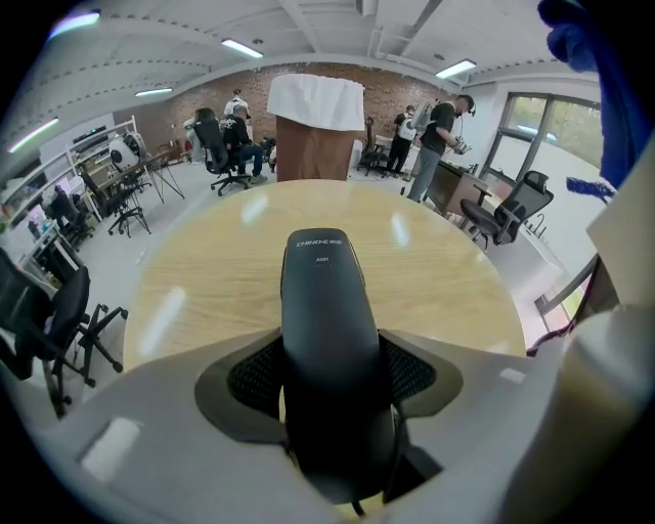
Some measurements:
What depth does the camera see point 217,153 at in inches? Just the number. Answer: 54.5
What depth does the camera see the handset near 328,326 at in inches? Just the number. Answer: 3.8
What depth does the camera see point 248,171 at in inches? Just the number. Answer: 90.1
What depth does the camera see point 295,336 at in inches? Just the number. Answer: 3.7
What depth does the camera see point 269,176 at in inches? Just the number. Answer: 92.3
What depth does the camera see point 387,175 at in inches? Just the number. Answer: 121.8
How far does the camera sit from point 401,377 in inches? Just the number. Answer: 3.0
